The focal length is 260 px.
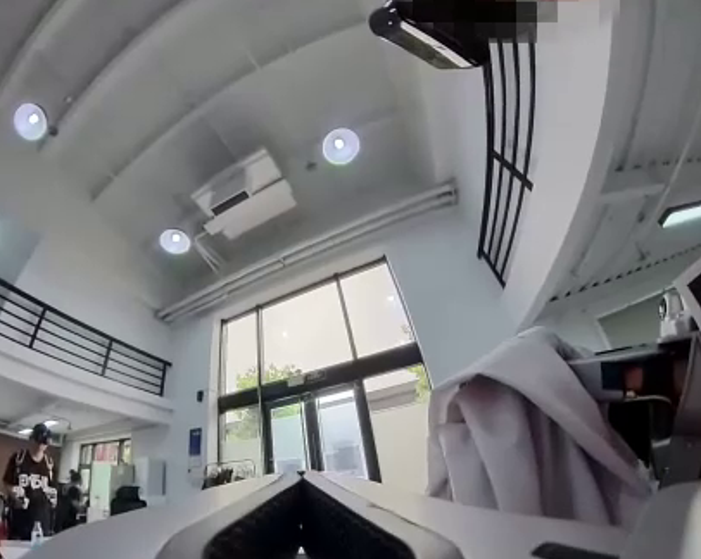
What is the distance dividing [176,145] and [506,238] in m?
5.387

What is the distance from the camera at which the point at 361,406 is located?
361.6 cm

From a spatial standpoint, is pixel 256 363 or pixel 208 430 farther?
pixel 256 363

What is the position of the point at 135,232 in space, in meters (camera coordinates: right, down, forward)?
(-4.560, -1.294, 4.614)

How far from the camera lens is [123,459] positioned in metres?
3.598

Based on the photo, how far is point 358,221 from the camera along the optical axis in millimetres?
4654

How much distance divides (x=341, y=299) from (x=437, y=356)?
6.558 ft

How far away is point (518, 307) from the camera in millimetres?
3066

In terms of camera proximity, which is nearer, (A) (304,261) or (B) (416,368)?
(B) (416,368)

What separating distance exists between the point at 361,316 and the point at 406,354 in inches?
40.40

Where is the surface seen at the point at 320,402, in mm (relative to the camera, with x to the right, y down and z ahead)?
(-435, 1940, 3784)

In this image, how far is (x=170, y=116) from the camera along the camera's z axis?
368.5cm

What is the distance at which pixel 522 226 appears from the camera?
2810mm

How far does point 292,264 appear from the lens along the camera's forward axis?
16.025ft

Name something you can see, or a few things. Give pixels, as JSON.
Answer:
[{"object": "garment", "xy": [529, 425]}]

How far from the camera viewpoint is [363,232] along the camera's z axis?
15.525 ft

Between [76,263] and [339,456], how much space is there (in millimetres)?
5938
